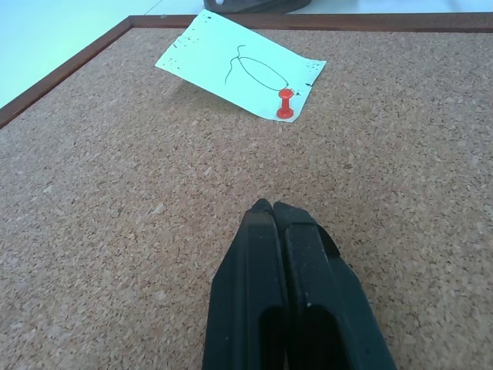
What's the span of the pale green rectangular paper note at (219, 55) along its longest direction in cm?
7.4
